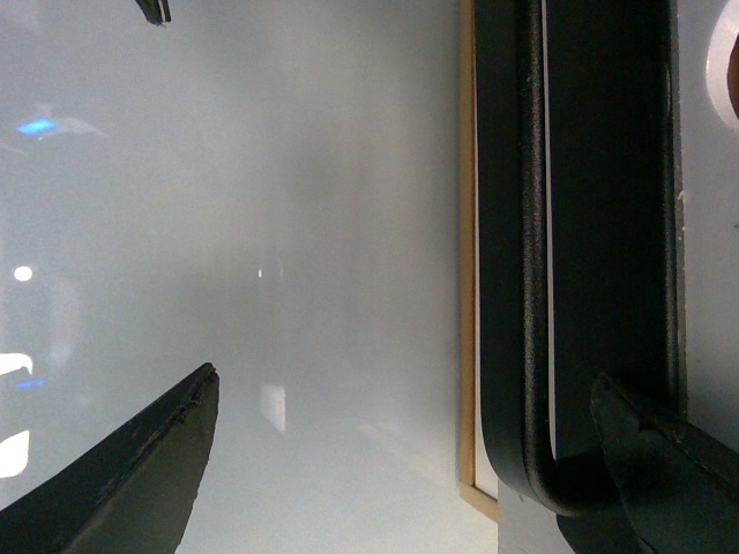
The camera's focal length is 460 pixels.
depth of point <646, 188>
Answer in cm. 9.0
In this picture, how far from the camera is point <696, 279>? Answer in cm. 8.9
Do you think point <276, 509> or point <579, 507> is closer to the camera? point <579, 507>
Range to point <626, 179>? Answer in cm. 9.0
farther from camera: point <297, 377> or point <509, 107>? point <297, 377>
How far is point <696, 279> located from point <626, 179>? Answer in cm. 2.4
